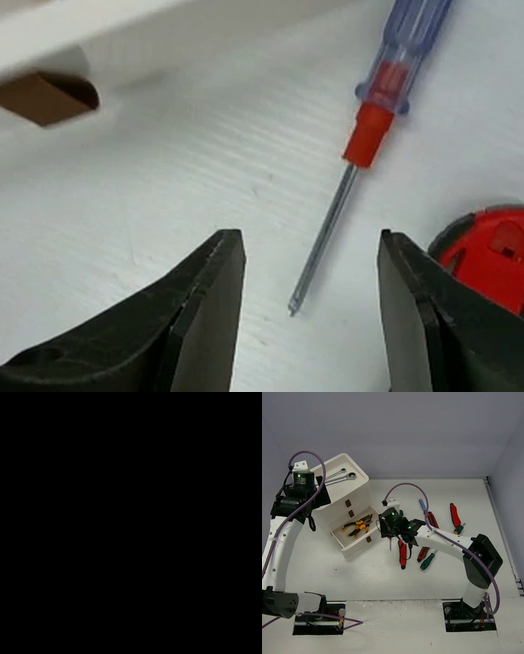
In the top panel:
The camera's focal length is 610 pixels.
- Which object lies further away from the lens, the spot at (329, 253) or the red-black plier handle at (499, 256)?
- The spot at (329, 253).
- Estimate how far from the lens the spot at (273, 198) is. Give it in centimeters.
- 23.5cm.
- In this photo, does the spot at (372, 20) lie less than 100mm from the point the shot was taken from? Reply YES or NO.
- NO.
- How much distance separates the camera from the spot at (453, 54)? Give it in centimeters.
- 21.5cm.
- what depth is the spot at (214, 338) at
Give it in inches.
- 4.4in.
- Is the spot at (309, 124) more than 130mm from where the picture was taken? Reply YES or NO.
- YES.
